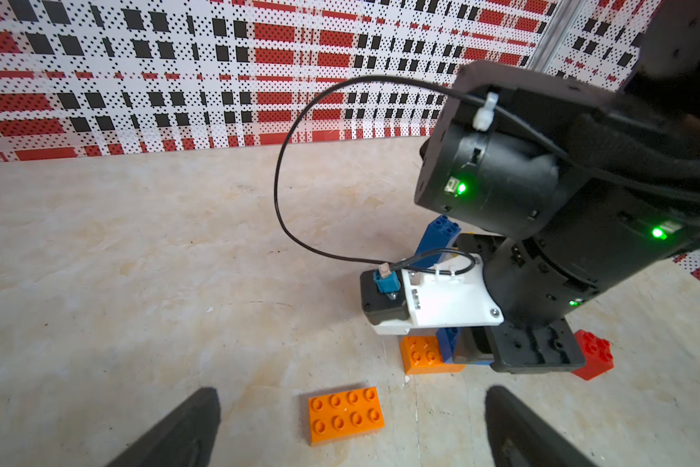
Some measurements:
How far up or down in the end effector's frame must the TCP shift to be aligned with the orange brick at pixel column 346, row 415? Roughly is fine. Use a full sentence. The up/down move of the end effector in its own frame that lines it up with the orange brick at pixel column 346, row 415 is 14 cm down.
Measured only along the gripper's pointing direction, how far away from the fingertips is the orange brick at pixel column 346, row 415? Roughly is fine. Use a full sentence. Measured along the approach axis, the fingertips are short of the orange brick at pixel column 346, row 415 by 9 cm.
